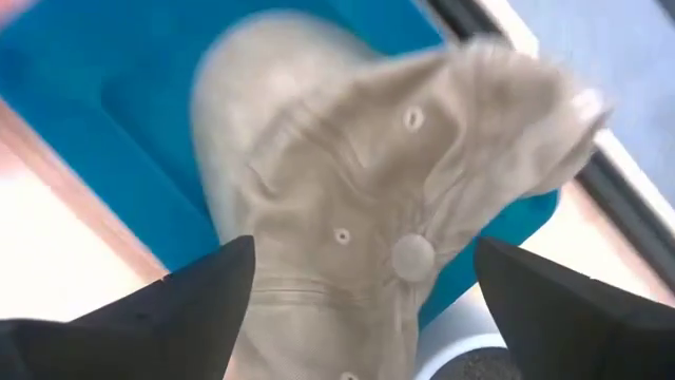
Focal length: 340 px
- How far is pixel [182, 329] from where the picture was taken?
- approximately 6.5 cm
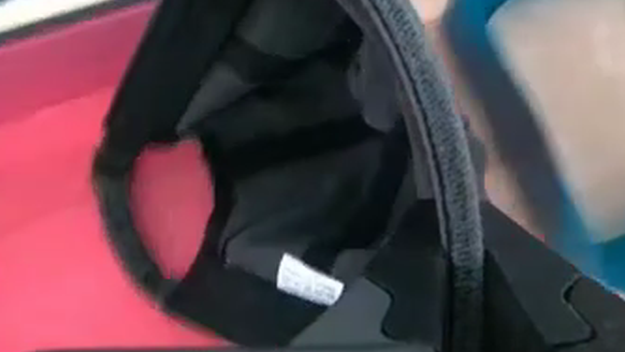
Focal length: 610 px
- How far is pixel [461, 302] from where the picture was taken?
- approximately 8.3 cm
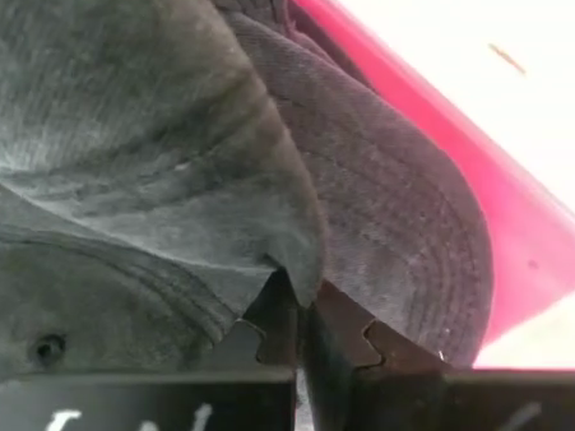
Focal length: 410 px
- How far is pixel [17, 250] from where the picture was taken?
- approximately 12.2 cm
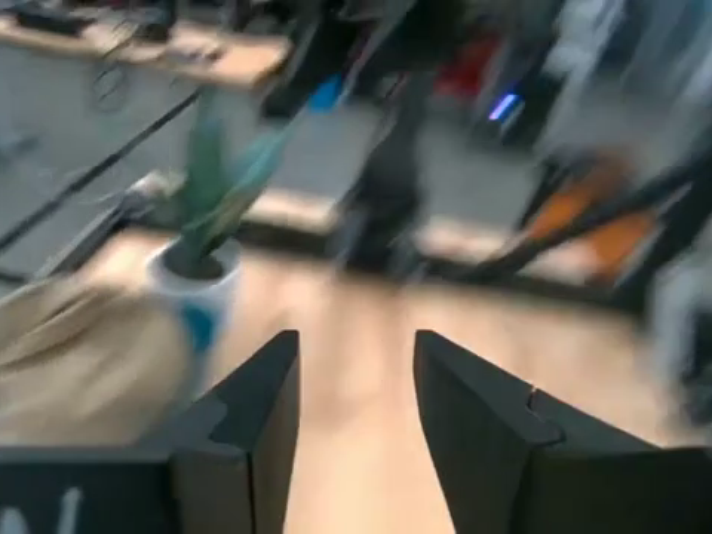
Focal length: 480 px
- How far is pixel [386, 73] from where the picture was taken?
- approximately 27.1 cm
